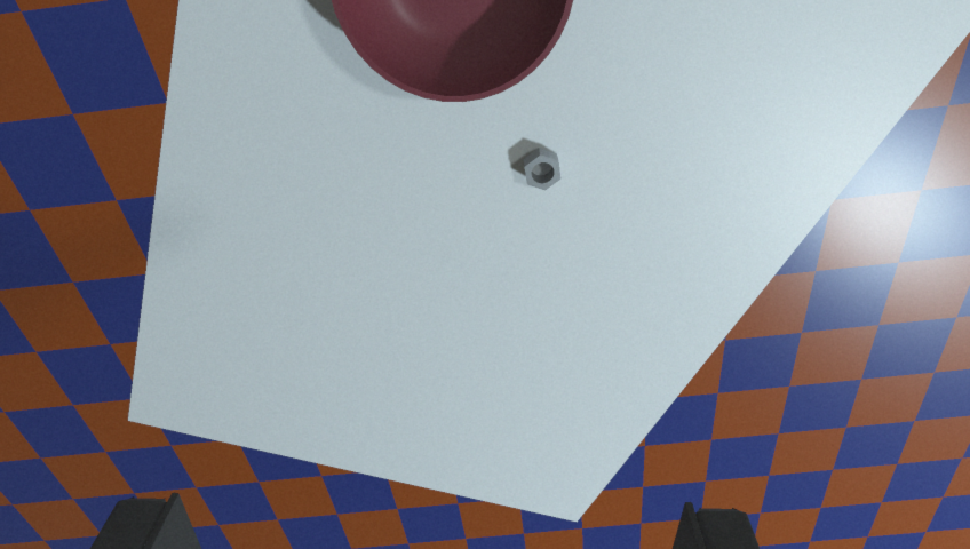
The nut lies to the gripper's right.
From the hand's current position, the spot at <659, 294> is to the right.
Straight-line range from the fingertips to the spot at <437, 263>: 30.0 cm.
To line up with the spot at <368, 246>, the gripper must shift left.
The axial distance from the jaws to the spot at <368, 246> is 27.0 cm.
